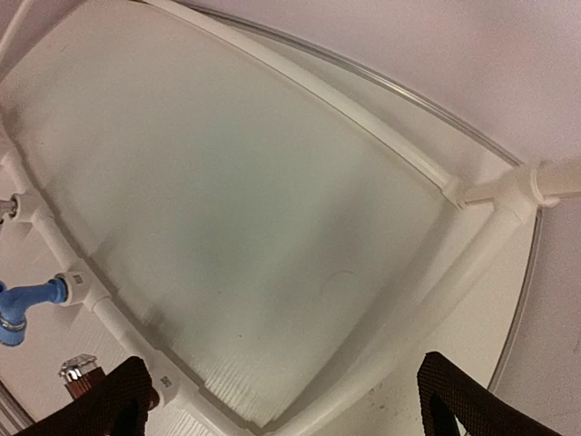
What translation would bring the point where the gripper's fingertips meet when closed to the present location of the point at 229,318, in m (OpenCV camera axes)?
(-0.064, 0.061, 0.244)

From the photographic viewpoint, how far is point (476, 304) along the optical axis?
350mm

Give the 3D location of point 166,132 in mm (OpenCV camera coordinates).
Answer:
(-170, -125, 420)

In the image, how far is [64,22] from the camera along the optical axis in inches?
21.24

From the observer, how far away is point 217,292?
348mm

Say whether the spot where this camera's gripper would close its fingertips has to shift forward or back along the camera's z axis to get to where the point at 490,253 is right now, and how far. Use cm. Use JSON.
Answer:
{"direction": "forward", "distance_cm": 13.7}

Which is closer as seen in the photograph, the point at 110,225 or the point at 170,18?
the point at 110,225

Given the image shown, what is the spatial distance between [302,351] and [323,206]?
177mm

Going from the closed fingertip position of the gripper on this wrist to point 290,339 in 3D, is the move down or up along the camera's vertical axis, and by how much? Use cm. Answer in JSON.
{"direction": "down", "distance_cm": 8.4}

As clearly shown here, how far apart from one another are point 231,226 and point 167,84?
27.0 centimetres

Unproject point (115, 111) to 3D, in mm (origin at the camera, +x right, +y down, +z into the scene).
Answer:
(-270, -173, 433)

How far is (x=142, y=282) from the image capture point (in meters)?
0.347

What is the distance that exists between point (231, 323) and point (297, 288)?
0.279ft

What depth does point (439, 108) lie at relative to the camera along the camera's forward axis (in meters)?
0.457

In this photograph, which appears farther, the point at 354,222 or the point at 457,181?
the point at 457,181

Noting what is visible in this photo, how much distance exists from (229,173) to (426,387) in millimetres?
355

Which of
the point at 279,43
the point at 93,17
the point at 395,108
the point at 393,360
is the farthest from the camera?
the point at 93,17

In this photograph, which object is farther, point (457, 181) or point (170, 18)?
point (170, 18)

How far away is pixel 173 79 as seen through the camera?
0.458m

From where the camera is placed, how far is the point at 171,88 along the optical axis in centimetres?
45.0

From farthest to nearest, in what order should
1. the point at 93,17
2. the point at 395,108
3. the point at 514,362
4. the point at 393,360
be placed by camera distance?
the point at 93,17, the point at 395,108, the point at 514,362, the point at 393,360

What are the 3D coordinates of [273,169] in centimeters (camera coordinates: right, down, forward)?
(-1.3, -6.4, 40.5)

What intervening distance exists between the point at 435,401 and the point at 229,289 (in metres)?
0.294

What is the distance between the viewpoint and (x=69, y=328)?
0.320 metres

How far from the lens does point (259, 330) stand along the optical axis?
33.5 cm

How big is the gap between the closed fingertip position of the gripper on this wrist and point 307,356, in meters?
0.256

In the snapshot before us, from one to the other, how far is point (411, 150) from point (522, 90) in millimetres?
207
